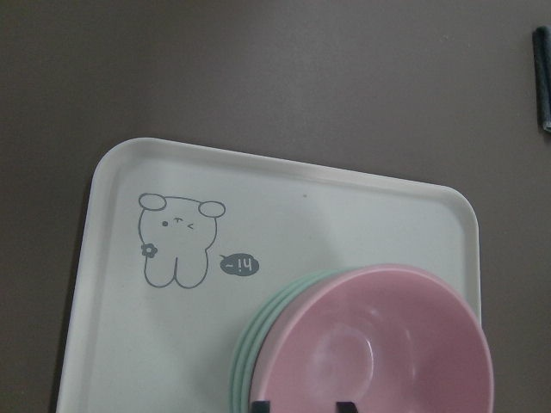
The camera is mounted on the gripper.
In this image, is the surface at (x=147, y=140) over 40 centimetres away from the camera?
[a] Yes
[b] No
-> b
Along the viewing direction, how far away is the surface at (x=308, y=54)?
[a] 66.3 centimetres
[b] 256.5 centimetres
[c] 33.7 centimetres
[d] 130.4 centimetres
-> c
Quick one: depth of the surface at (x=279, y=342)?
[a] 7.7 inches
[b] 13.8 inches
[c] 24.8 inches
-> a
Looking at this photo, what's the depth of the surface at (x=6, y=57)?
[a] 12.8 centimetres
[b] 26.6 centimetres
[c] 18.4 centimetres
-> b
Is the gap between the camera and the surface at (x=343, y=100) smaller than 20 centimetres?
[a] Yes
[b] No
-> b
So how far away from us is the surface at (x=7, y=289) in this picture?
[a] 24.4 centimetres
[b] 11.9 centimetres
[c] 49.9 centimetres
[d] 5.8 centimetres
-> a
